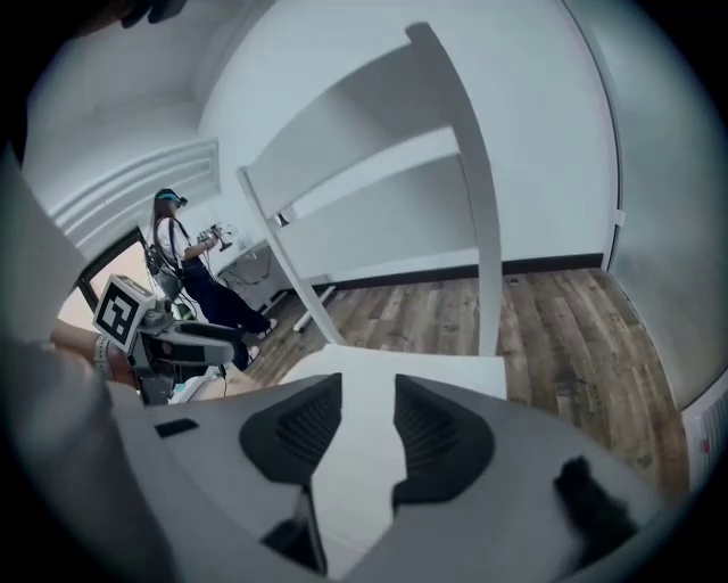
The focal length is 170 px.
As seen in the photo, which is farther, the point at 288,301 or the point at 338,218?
the point at 288,301

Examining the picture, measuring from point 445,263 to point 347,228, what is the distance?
3.628 ft

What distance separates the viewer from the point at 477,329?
0.77 m

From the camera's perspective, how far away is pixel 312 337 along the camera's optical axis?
138.5cm

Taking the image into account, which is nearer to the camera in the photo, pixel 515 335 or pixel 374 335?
pixel 515 335

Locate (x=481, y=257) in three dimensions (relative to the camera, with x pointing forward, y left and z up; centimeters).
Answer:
(17.8, -13.7, 3.8)

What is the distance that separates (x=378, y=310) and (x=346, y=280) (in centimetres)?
58.0

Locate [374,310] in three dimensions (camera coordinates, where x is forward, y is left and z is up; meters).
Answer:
(1.284, -0.069, -0.152)

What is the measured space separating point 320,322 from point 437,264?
1050mm

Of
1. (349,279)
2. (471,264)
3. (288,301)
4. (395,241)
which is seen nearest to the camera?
(395,241)

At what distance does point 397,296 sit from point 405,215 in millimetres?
1139

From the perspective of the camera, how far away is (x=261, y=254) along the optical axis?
2035 millimetres

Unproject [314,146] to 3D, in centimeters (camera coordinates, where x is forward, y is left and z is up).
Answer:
(18.3, 6.7, 19.0)

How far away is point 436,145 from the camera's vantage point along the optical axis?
2.381 ft

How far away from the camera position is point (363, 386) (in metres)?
0.29

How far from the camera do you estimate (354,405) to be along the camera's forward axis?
262 millimetres

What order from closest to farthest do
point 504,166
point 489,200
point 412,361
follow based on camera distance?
point 489,200 < point 412,361 < point 504,166

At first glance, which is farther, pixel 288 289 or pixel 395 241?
pixel 288 289

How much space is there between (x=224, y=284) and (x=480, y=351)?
242.7 cm

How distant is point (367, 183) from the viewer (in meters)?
1.03

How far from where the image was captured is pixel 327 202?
4.081 feet

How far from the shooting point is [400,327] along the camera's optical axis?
102.2 centimetres

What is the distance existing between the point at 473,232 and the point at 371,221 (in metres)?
0.12
